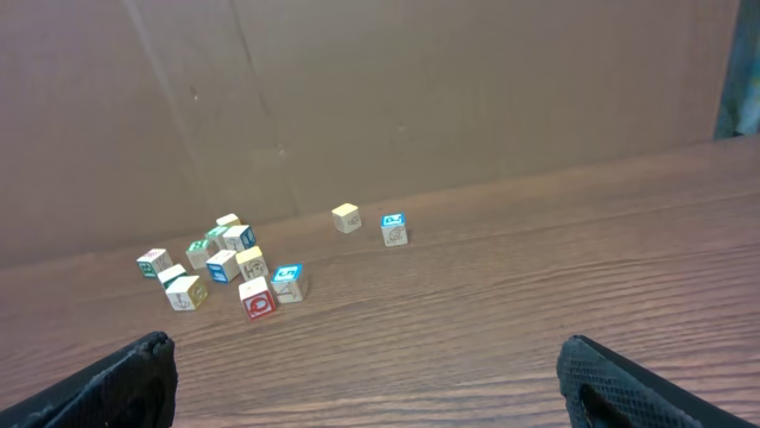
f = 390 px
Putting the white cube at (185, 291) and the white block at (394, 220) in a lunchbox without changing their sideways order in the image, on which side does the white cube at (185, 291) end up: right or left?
left
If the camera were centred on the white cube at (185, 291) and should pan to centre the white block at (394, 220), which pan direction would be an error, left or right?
left
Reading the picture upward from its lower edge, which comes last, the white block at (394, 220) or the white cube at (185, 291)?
the white block
